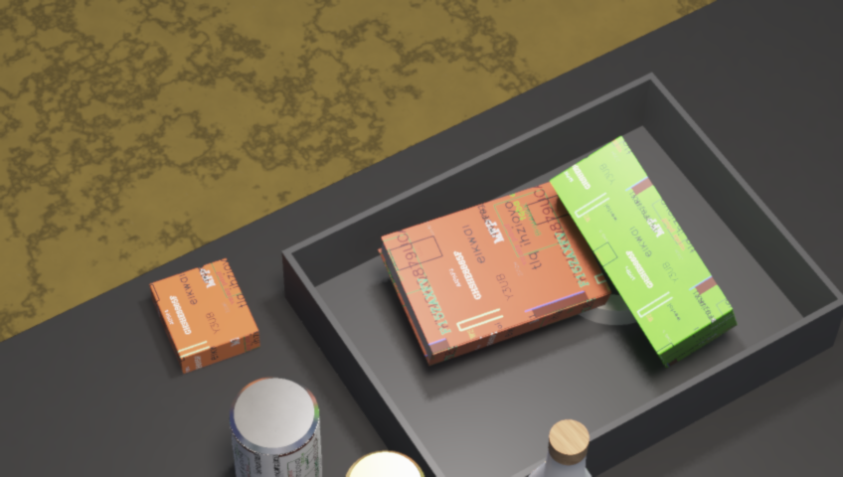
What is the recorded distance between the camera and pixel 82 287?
2.945 meters

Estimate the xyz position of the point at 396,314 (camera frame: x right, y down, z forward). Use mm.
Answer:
(-23, 69, 1924)

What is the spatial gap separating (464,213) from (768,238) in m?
0.279

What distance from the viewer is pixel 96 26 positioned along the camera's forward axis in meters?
3.215

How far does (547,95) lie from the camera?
6.806 feet

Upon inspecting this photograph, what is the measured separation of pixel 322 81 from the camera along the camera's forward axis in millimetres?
3159

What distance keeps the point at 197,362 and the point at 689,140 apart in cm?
50.2

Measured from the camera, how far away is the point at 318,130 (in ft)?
10.193

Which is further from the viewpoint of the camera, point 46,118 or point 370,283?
point 46,118

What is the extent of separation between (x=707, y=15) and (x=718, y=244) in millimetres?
284

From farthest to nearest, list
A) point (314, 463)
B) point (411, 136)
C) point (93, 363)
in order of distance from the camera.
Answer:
point (411, 136) → point (93, 363) → point (314, 463)

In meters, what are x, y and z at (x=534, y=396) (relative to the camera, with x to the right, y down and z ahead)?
(0.100, 0.140, 1.877)

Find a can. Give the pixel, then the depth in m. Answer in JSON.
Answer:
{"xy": [275, 429], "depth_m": 1.732}

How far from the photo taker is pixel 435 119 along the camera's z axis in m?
3.121

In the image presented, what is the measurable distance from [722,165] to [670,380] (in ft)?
0.679

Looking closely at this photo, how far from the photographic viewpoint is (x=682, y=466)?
1842 mm

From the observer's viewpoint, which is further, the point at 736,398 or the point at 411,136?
the point at 411,136

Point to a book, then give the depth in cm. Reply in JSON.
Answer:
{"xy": [492, 272], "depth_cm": 187.4}

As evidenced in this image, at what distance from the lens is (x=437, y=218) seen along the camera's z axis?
6.458 ft
